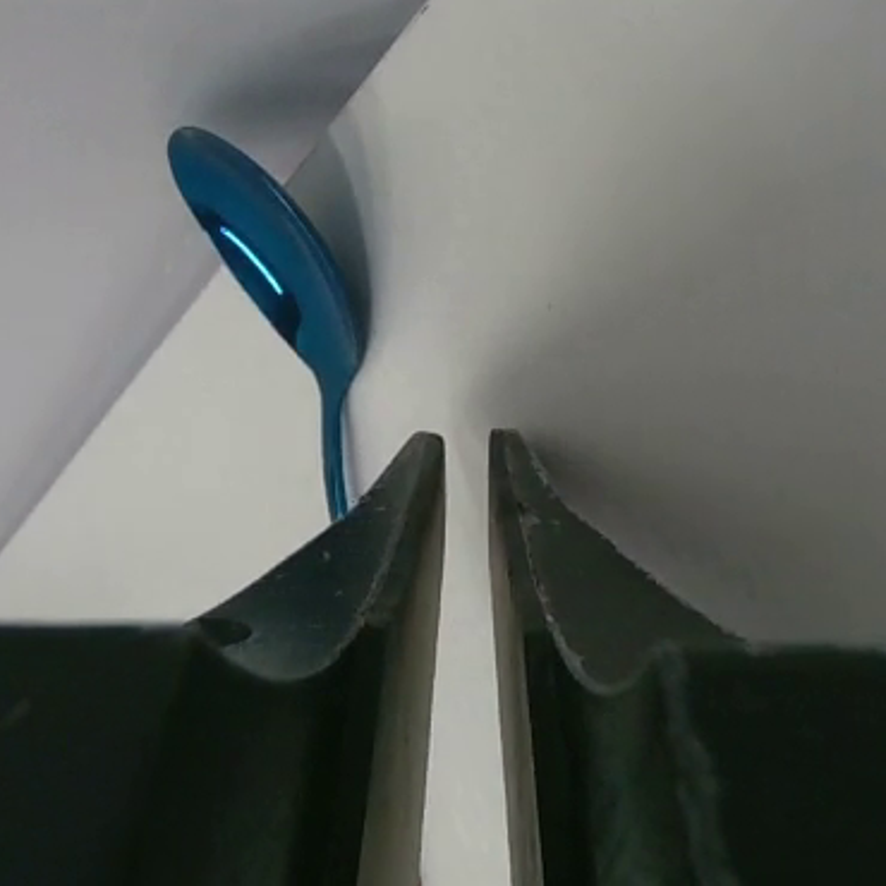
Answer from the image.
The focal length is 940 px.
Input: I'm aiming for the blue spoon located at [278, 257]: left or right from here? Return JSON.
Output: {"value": "left"}
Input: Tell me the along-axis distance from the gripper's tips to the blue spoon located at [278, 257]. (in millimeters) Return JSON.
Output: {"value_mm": 29}
